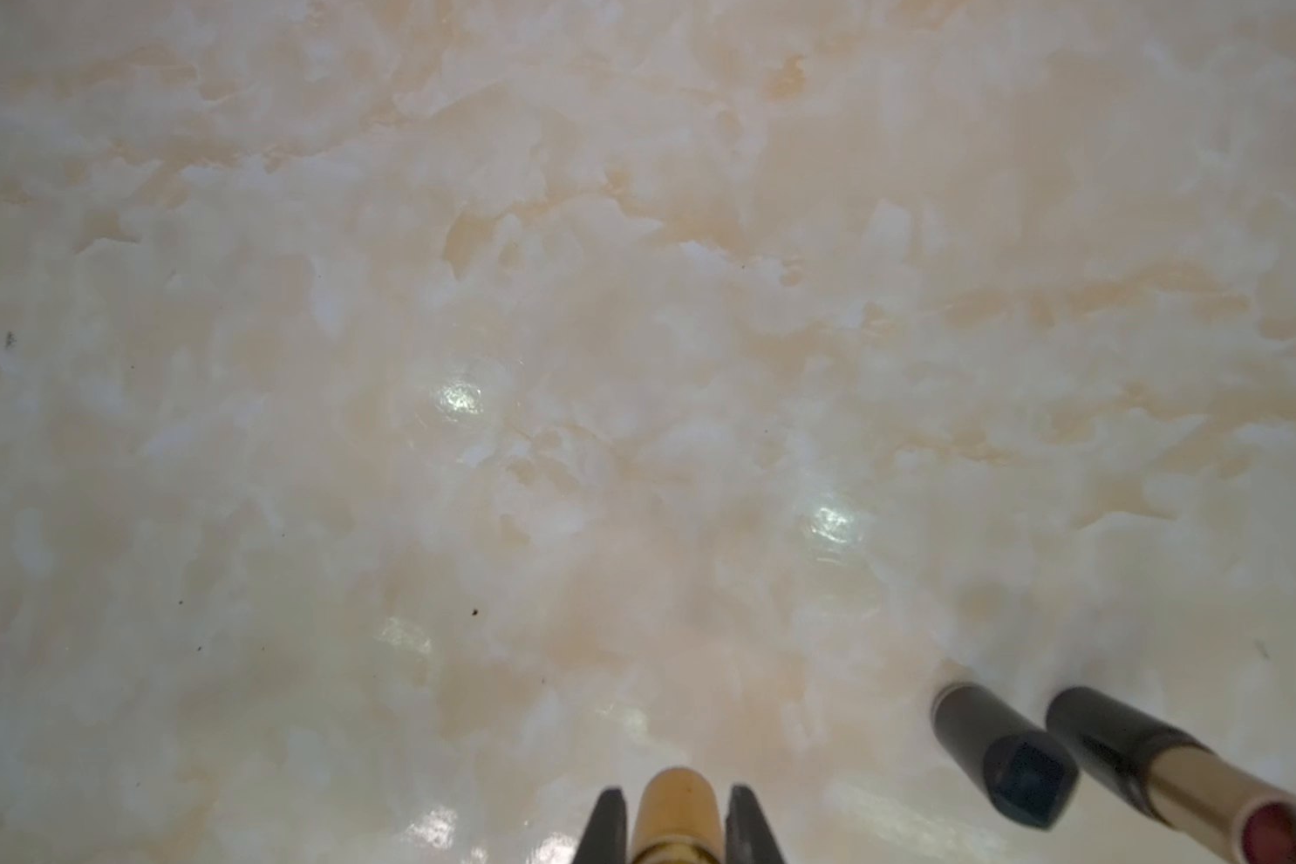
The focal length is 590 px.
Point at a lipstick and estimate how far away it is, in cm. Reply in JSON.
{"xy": [1149, 763], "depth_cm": 12.8}
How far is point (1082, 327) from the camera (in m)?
0.171
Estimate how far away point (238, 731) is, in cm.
19.7
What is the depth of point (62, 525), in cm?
20.8
